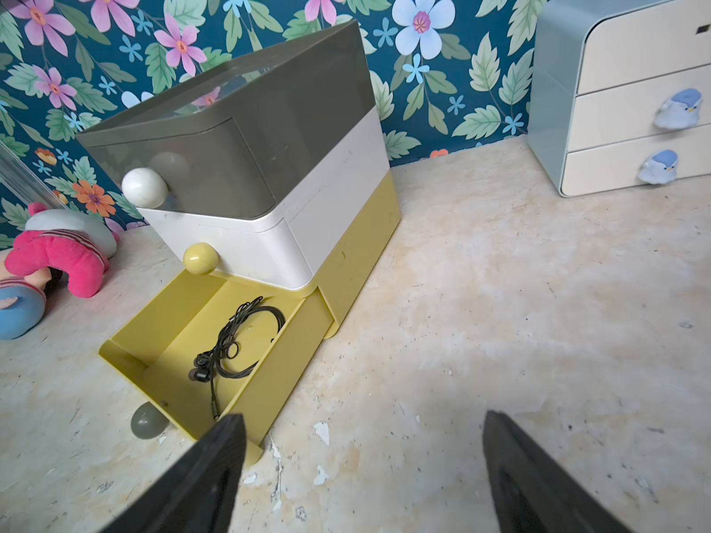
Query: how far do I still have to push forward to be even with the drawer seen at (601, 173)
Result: 27.3 cm
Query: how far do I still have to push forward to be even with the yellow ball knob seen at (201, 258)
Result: 17.6 cm
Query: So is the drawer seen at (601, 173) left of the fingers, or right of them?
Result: Right
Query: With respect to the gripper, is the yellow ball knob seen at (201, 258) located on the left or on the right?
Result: Left
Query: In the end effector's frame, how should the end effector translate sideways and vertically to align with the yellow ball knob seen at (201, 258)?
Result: 14.1 cm left / 3.0 cm down
